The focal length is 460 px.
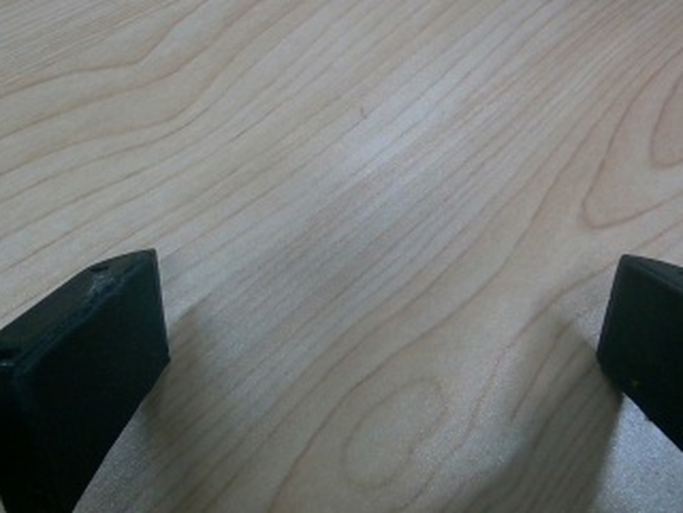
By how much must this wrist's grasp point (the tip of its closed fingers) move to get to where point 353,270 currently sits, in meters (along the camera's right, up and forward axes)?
(-0.006, 0.004, -0.008)

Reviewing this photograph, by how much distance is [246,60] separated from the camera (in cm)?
13.3

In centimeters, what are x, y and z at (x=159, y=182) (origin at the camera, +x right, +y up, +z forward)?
(-4.6, 1.8, 11.6)

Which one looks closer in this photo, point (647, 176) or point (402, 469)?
point (402, 469)

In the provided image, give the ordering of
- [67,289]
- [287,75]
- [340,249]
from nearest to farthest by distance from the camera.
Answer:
[67,289]
[340,249]
[287,75]

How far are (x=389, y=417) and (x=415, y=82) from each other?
3.53 inches

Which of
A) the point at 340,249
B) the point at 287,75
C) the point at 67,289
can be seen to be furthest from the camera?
the point at 287,75

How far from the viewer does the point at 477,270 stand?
10.6cm

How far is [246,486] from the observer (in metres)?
0.087

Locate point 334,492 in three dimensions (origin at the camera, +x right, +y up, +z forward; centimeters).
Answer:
(-0.1, -4.4, 8.7)

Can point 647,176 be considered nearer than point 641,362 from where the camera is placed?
No

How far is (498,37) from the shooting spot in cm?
13.7

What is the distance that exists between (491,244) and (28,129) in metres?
0.124

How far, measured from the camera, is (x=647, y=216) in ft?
0.368

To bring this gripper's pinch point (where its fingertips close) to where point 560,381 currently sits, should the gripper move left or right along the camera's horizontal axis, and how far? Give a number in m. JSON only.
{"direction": "right", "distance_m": 0.036}

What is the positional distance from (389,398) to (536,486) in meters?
0.032

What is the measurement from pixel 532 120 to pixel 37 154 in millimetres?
131

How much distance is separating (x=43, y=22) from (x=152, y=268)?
110 mm

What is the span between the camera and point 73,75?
13.1cm

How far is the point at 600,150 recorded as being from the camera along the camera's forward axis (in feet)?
0.394

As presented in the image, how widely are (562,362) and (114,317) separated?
0.086 m

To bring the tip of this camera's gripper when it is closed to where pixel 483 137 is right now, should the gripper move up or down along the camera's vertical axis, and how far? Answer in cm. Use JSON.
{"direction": "up", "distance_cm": 3.9}

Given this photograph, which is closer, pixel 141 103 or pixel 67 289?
pixel 67 289

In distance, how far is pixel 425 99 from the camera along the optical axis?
127 mm

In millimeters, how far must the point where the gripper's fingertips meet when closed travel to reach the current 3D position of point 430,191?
27

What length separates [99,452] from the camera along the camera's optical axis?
66 millimetres

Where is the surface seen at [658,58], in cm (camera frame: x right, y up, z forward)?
(9.2, 5.8, 13.4)
